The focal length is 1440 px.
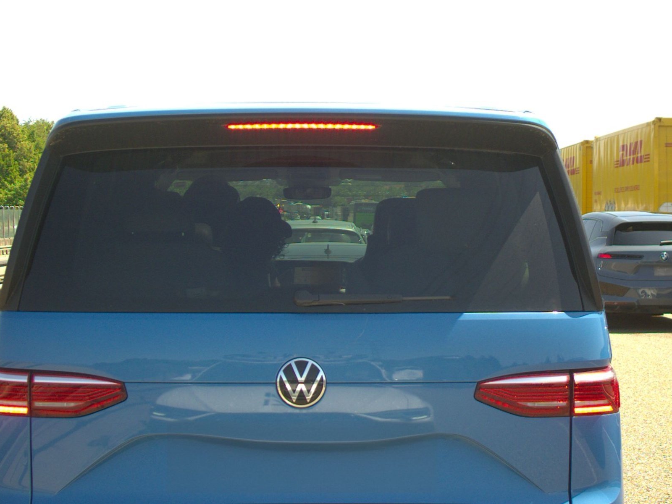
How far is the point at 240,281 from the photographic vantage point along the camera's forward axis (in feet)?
13.3

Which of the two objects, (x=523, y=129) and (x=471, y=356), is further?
(x=523, y=129)

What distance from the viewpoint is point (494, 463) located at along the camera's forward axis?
377 centimetres

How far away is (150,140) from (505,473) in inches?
50.6

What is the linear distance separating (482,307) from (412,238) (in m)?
0.27

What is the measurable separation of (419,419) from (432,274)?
457 millimetres

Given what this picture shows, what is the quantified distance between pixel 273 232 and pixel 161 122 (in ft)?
1.65

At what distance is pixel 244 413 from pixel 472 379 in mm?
601

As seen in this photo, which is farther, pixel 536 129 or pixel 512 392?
pixel 536 129

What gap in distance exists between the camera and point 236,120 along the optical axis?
448cm

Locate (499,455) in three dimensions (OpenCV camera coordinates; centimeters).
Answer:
(43, 53, 376)

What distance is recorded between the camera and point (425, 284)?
3.90 meters

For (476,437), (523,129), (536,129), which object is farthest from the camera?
(523,129)

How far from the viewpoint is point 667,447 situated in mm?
9844

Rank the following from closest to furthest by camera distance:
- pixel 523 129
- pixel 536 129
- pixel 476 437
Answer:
1. pixel 476 437
2. pixel 536 129
3. pixel 523 129

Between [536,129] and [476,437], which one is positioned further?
[536,129]

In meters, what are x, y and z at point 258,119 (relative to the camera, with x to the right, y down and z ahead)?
(-0.24, -0.40, 4.40)

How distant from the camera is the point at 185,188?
384cm

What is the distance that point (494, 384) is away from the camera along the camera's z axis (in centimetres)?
377

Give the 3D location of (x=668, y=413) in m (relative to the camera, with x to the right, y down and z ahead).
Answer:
(2.67, 1.29, 11.55)

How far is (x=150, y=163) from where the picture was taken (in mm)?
3838

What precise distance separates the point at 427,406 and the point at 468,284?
1.12 feet

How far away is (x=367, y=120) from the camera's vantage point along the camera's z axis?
4500 mm
